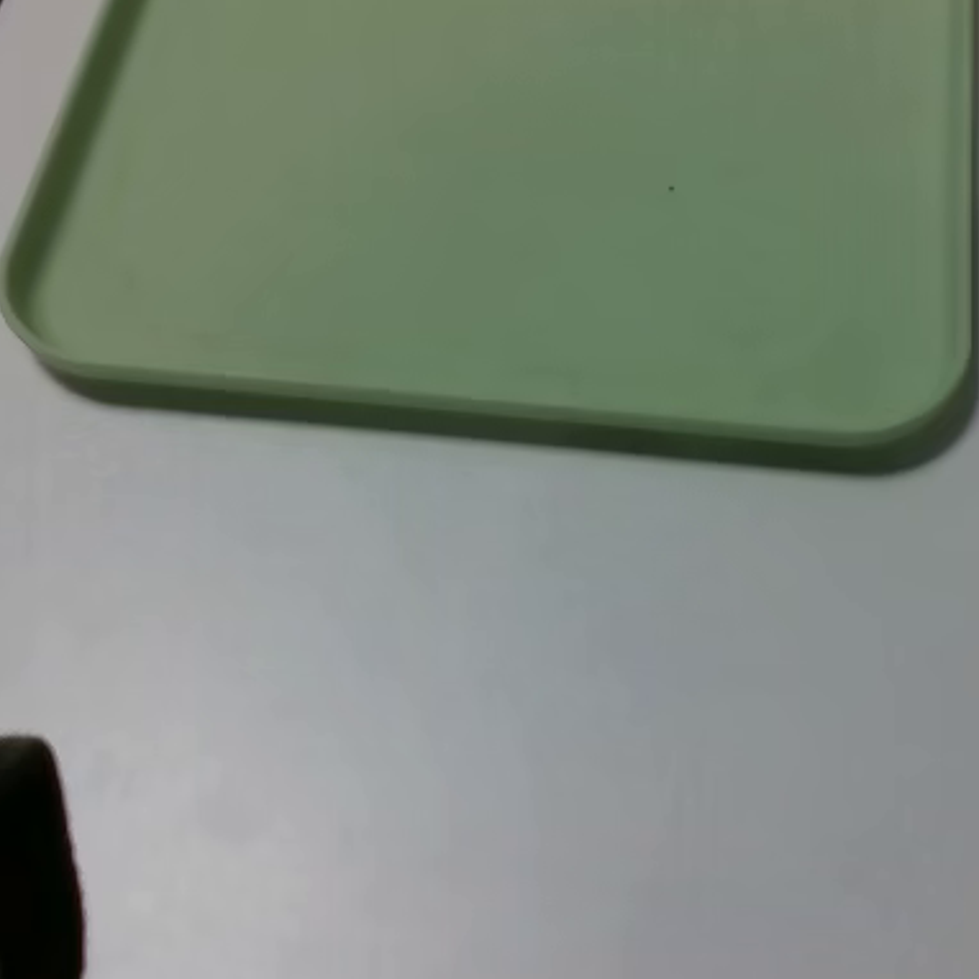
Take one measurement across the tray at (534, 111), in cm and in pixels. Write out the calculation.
Physical size ≈ 26.9 cm
Edge pixels: (55, 143), (978, 148)
Size in the image = √((978 − 55)² + (148 − 143)²) = 923 px
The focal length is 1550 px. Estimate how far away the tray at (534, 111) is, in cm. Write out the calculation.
Distance = focal length × physical size / size in the image = 1550 × 26.9 / 923 = 45.2 cm
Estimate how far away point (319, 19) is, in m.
0.490
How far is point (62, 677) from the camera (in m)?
0.376
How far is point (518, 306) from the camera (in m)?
0.431
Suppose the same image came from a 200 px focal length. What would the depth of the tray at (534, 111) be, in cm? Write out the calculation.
Distance = focal length × physical size / size in the image = 200 × 26.9 / 923 = 5.8 cm
